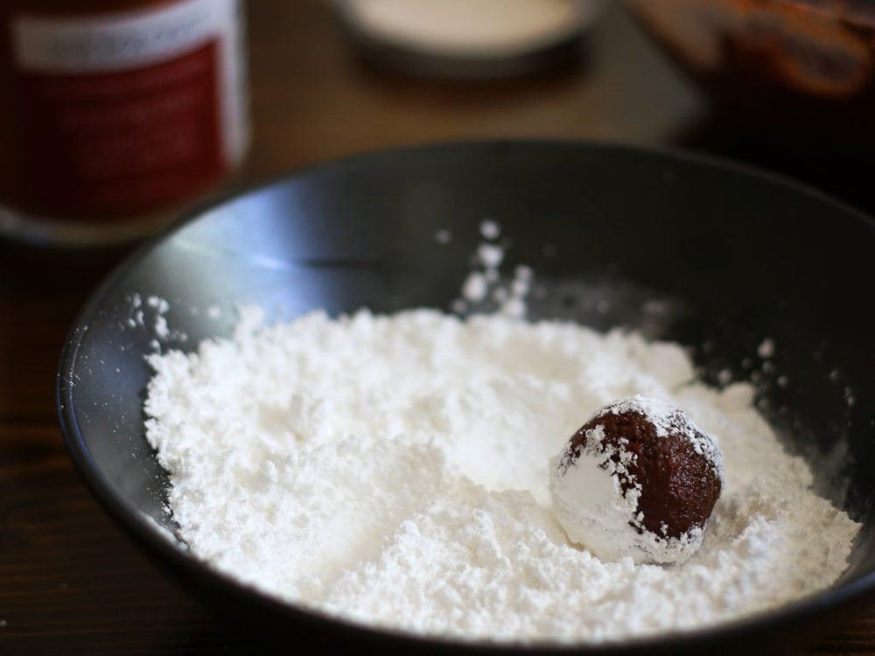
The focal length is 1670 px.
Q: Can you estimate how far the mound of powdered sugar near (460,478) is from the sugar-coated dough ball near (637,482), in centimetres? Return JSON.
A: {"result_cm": 3.4}
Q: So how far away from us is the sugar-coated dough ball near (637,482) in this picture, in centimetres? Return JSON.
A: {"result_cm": 29.6}
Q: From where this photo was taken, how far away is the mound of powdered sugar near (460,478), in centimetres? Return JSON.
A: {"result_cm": 31.0}
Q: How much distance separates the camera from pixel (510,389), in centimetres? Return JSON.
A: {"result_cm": 33.7}
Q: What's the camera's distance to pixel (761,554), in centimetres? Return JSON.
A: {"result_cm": 28.7}
